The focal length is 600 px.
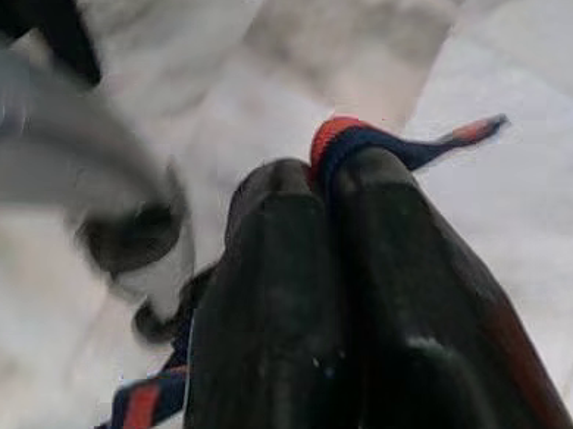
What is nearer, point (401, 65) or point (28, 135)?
point (28, 135)

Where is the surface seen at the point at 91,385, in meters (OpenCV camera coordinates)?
(-0.269, 0.237, 0.815)

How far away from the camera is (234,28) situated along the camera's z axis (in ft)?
3.280

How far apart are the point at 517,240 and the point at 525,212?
0.140 feet

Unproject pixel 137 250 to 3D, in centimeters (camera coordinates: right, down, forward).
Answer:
(-10.5, 2.5, 41.7)

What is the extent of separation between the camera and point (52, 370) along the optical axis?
82.6 centimetres

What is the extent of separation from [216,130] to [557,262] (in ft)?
1.713

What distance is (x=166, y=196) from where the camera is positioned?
1.314 feet

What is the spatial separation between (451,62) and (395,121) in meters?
0.135

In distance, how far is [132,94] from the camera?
96.8cm

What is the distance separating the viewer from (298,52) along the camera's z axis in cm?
96.6

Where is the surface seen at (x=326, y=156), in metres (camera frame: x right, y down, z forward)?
(0.006, -0.009, 0.090)

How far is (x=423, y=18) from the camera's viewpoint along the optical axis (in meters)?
0.963

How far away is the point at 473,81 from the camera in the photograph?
0.908m

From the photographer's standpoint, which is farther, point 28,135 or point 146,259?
point 146,259

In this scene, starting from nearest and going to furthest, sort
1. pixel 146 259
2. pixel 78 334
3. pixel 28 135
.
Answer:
pixel 28 135
pixel 146 259
pixel 78 334

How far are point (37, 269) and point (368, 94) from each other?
568mm

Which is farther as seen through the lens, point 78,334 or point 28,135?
point 78,334

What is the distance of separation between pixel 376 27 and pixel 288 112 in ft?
0.684

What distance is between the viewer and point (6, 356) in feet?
2.754

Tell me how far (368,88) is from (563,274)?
0.385 meters

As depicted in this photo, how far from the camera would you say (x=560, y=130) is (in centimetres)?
86.5

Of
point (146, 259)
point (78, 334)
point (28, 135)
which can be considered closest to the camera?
point (28, 135)
